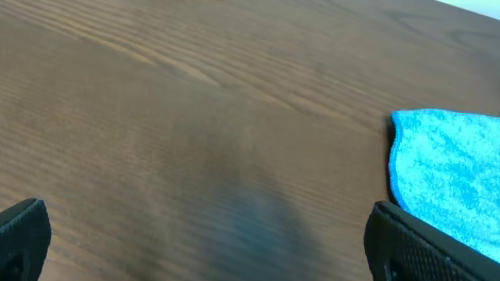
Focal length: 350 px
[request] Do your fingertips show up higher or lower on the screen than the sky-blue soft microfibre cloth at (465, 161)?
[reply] lower
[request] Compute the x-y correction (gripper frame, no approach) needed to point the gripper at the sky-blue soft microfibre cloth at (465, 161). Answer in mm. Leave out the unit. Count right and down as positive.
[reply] [235, 115]
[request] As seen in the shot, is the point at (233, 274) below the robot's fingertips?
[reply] yes
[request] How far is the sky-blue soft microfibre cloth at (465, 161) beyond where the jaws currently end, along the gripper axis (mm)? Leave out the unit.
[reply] 181
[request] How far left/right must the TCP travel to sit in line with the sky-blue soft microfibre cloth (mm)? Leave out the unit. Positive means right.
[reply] 235
